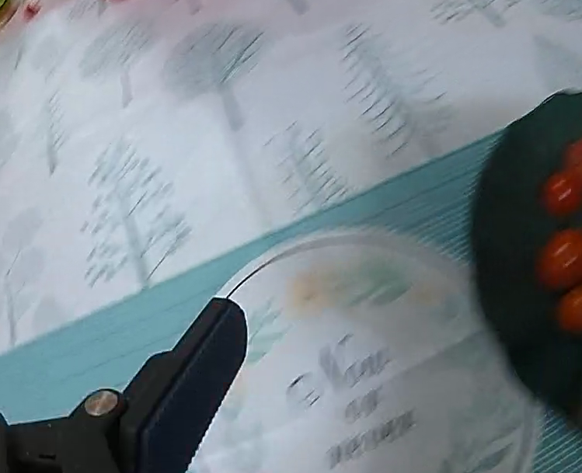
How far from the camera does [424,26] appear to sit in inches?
13.40

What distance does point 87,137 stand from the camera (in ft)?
1.21

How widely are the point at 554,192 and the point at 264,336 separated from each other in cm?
18.6

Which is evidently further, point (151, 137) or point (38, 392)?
point (151, 137)

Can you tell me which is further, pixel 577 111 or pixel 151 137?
pixel 151 137

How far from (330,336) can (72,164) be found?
24.8 cm

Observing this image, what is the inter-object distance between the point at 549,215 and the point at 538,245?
0.02m

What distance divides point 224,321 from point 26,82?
44.3 centimetres

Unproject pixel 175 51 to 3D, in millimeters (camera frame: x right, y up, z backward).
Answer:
(-107, 153, -386)

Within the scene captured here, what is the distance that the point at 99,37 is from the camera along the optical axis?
0.42 m

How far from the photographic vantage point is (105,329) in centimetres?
29.6

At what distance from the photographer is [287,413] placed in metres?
0.25

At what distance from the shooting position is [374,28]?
1.146ft

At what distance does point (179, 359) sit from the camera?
9.7 cm

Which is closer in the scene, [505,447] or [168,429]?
[168,429]

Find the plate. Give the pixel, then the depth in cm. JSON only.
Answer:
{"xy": [500, 193], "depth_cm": 25.1}

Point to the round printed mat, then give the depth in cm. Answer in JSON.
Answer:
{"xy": [376, 434], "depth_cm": 23.8}

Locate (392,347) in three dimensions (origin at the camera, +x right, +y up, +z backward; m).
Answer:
(0.053, -0.062, -0.254)

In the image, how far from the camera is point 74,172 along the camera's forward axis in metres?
0.36
